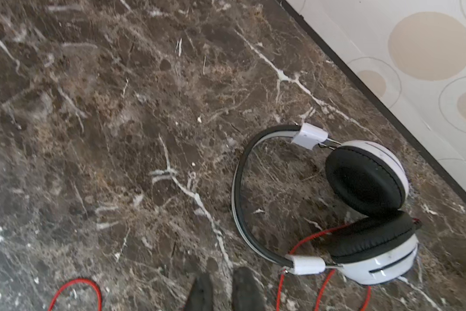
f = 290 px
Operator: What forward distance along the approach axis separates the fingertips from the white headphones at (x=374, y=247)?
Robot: 0.160 meters
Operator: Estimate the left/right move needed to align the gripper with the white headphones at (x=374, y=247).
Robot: 0.165 meters right
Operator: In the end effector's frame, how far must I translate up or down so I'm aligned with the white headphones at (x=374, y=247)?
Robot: 0.174 meters down
